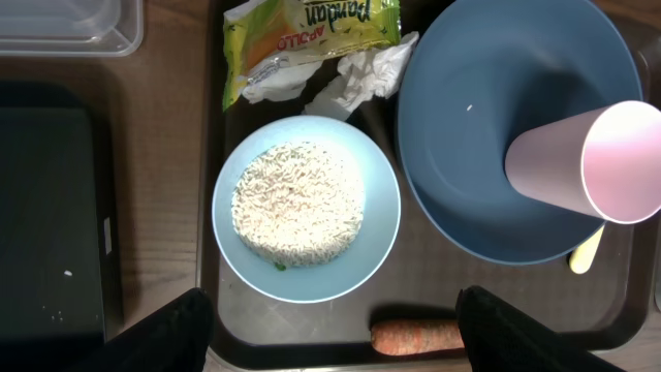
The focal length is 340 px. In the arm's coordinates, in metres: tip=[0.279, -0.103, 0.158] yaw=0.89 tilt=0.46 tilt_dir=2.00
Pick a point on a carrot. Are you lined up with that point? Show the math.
Carrot: at (403, 337)
Going straight down, the gripper lands at: (287, 223)
Offset right in the image ≈ 0.089 m
Offset up in the image ≈ -0.091 m
Image right, in the arm's axes = (cos(yaw), sin(yaw)) = (cos(0.89), sin(0.89)) = (0.629, 0.777)
Image up, in the arm's axes = (-sin(yaw), cos(yaw)) = (-0.777, 0.629)
Move = offset right · image right + offset up · image up = 0.089 · (0.629, 0.777) + (-0.091) · (-0.777, 0.629) = (0.127, 0.012) m
Goal = tip + move = (0.279, -0.103) + (0.127, 0.012) = (0.406, -0.091) m
Distance to move = √(0.127² + 0.012²) = 0.128 m
Lined up (within 0.02 m)? 0.128 ≥ 0.02, so no
